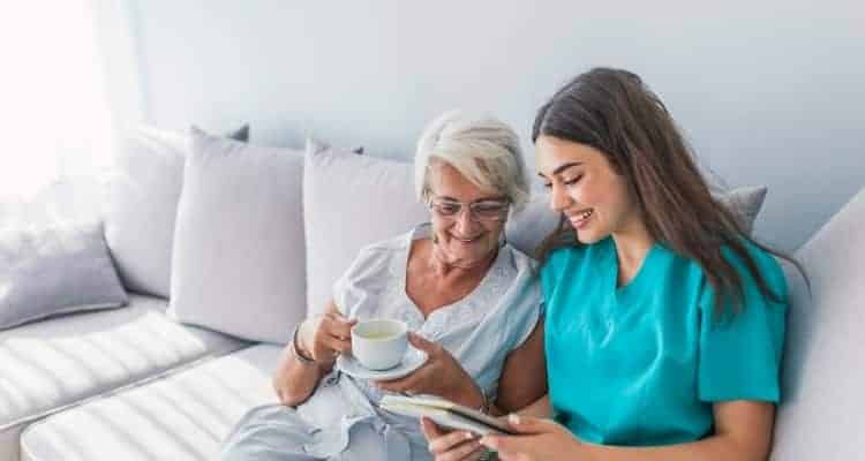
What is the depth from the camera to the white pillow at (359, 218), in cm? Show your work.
Opposite edges: (312, 139), (312, 315)
Actual size across the line of sight ≈ 39.9 cm
Apparent size = 315 - 139 = 176 px
Focal length ≈ 920 px
Depth = focal length · actual size / apparent size = 920 · 39.9 / 176 = 208.6 cm
